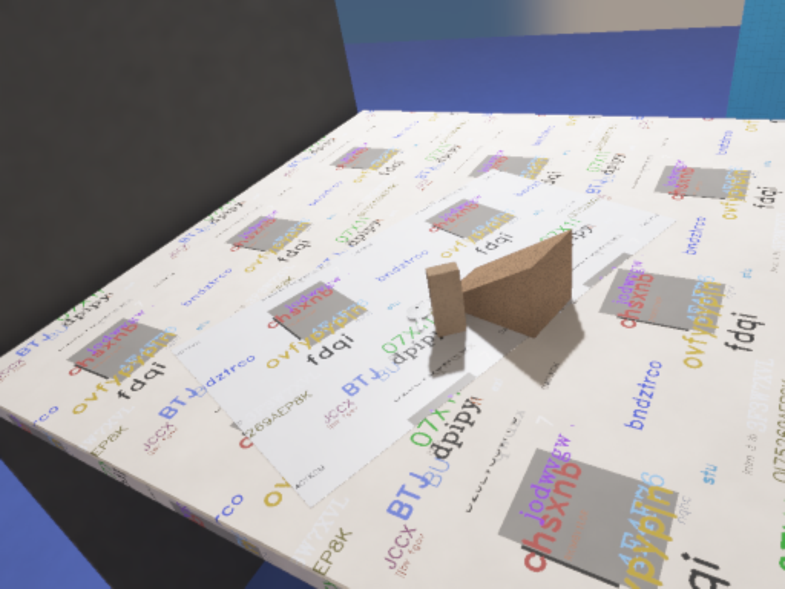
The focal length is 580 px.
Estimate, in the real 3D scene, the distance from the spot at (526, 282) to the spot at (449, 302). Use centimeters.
8.4 centimetres
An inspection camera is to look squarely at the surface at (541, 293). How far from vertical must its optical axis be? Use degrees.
90°
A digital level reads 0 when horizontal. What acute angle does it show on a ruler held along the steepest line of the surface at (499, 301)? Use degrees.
90°
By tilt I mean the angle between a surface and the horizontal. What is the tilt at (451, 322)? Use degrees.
90°
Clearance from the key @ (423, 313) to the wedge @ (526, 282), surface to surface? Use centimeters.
1.4 centimetres
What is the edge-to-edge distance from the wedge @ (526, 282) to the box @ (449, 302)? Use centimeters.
1.4 centimetres
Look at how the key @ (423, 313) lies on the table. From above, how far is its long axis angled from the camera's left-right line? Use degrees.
86°
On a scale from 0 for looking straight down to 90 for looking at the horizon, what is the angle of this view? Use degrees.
55°
